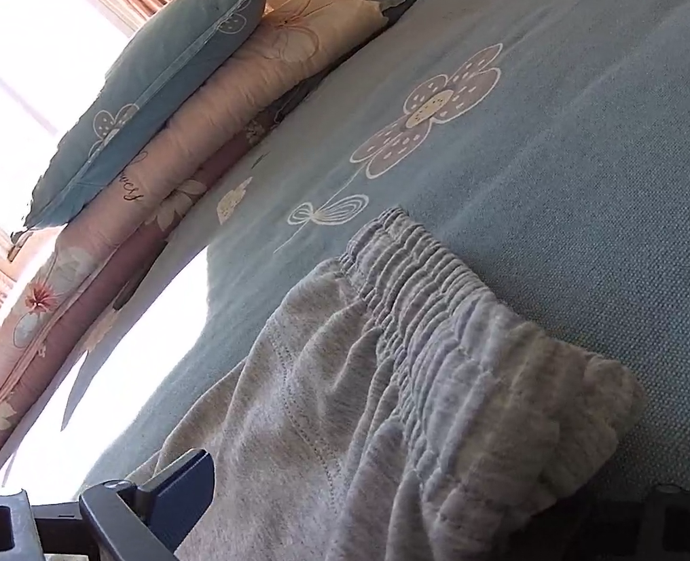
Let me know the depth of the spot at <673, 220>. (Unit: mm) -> 138 mm
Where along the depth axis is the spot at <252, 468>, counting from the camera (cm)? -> 18.9 cm
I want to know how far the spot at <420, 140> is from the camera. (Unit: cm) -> 35.6 cm
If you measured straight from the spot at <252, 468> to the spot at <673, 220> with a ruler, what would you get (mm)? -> 179 mm
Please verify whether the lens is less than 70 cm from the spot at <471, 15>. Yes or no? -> Yes
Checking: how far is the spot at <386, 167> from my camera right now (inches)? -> 14.2 in
